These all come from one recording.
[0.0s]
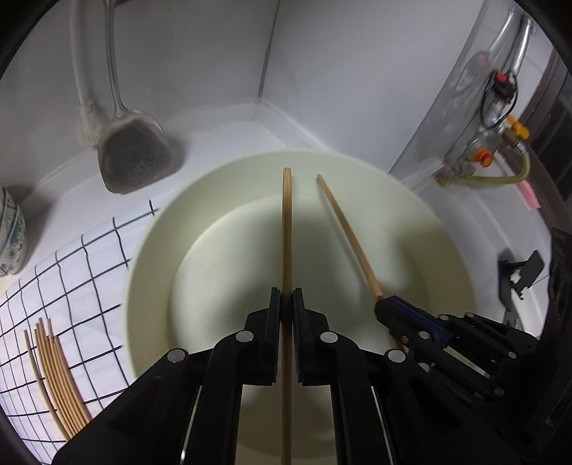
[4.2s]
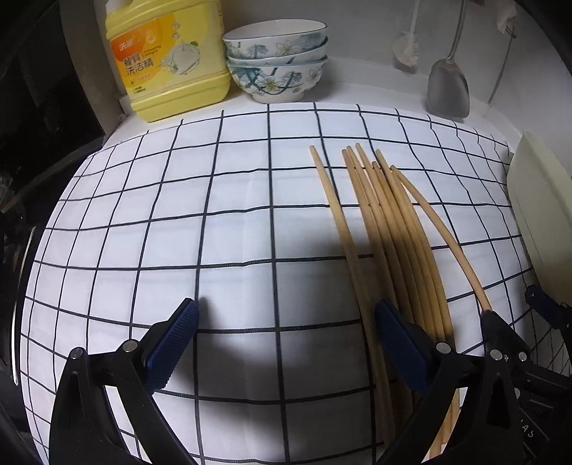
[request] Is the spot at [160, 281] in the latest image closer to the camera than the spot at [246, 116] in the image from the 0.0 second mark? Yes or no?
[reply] Yes.
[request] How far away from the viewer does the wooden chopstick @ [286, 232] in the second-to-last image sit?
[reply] 15.0 centimetres.
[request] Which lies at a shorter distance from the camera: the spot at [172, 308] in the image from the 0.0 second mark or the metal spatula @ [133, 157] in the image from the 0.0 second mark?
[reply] The spot at [172, 308] in the image from the 0.0 second mark.
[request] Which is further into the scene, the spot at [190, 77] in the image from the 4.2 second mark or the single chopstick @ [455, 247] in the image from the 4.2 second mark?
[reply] The spot at [190, 77] in the image from the 4.2 second mark.
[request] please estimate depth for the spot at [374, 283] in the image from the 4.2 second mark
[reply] 11.9 centimetres.
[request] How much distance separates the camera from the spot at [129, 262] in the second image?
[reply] 12.7 centimetres.
